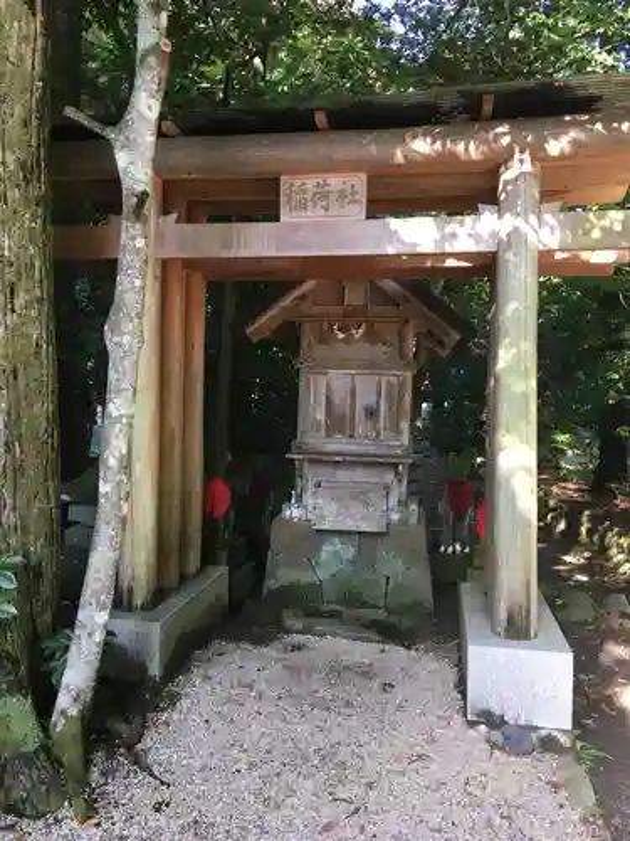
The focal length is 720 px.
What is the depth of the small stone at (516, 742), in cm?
422.7
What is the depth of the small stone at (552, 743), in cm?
425.8
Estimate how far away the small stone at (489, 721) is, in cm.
440.6
